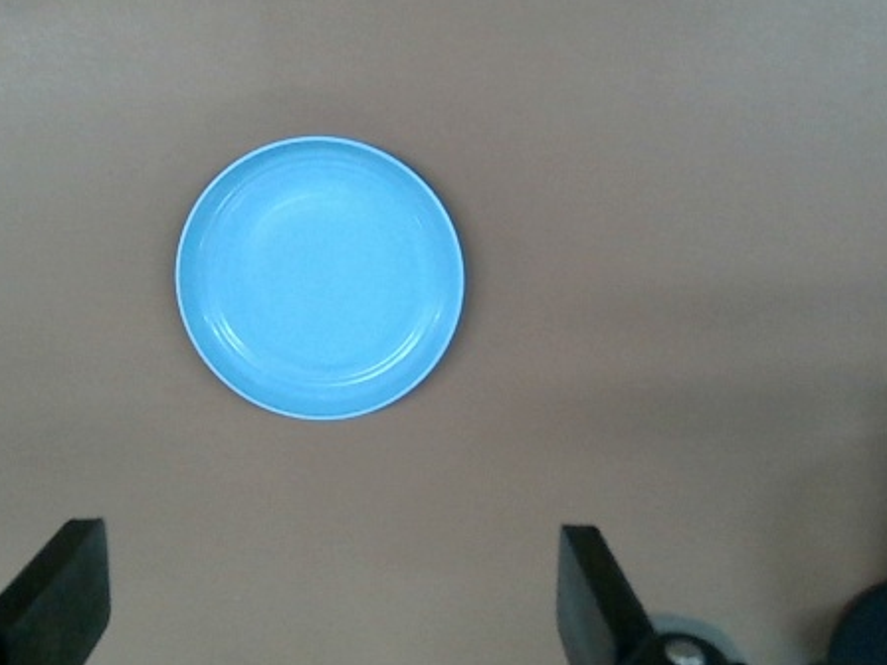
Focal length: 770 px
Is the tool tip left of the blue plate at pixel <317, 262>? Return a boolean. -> false
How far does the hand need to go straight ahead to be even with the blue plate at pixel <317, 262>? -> 388 mm
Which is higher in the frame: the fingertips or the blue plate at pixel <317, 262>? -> the blue plate at pixel <317, 262>
